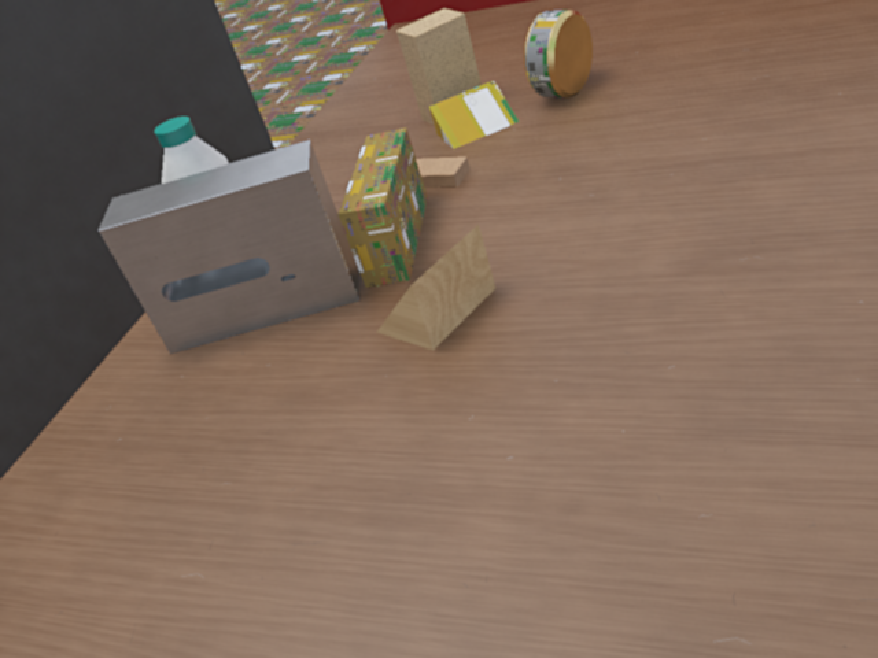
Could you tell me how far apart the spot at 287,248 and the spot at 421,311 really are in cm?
13.0

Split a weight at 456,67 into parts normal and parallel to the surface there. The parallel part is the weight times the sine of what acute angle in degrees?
90

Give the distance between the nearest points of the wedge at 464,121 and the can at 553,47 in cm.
2.9

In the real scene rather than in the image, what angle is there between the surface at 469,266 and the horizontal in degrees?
90

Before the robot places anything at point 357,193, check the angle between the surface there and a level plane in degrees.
0

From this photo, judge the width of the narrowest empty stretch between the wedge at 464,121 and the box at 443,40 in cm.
1.0

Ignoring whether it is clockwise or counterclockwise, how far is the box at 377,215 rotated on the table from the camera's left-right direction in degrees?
84

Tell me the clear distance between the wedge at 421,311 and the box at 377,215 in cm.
1.9

